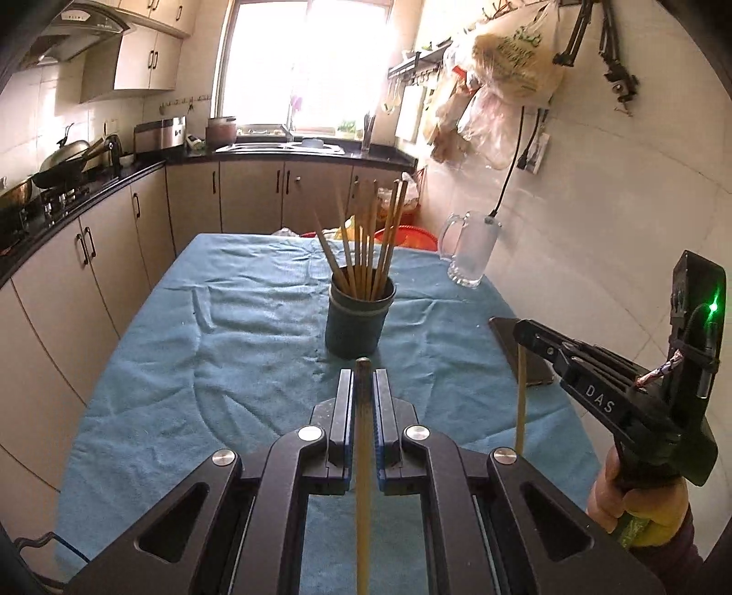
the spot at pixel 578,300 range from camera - 47.5 centimetres.
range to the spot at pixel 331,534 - 19.3 centimetres.
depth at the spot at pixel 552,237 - 54.9 centimetres.
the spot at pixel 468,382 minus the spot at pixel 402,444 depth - 30.0 centimetres.
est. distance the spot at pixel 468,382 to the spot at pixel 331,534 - 27.7 centimetres.
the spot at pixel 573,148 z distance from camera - 43.5 centimetres.
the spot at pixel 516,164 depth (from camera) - 63.4 centimetres.
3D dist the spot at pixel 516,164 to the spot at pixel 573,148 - 20.8 centimetres.
